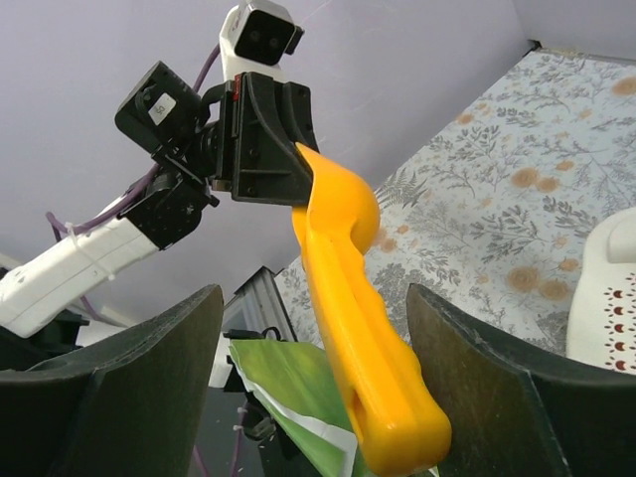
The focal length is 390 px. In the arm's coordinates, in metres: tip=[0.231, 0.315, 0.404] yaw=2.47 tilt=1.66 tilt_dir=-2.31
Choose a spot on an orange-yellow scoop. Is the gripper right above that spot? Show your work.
Orange-yellow scoop: at (400, 426)
Where the gripper would land: (317, 295)
Error right in the image: about 0.025 m
Error up in the image: about -0.054 m
Image right, in the arm's axes = (cos(yaw), sin(yaw)) = (cos(2.47), sin(2.47)) = (-0.783, 0.622)
Image up, in the arm's axes = (-sin(yaw), cos(yaw)) = (-0.622, -0.783)
Move = error right * image right + error up * image up = 0.025 * (-0.783, 0.622) + (-0.054) * (-0.622, -0.783) = (0.014, 0.058) m
Target = tip + move = (0.231, 0.315) + (0.014, 0.058) = (0.245, 0.373) m
Distance to move = sqrt(0.014^2 + 0.058^2) = 0.060 m
Lined up (within 0.02 m)? 0.060 >= 0.02, so no
